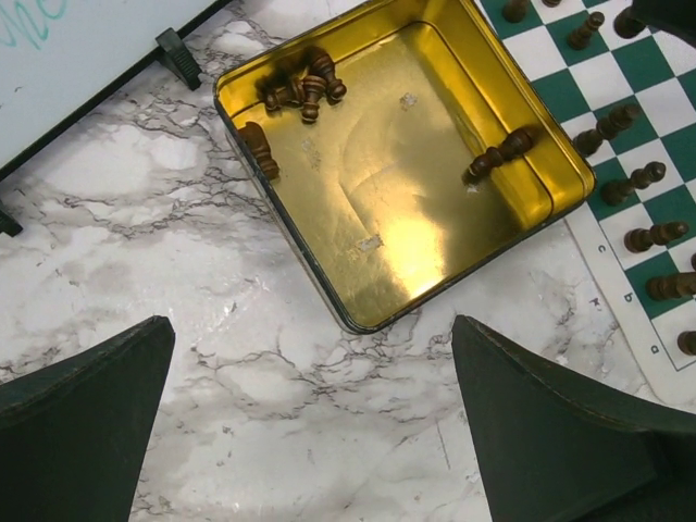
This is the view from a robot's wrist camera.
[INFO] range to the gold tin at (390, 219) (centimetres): 32
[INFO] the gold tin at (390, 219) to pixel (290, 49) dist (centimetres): 12
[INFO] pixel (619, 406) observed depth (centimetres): 8
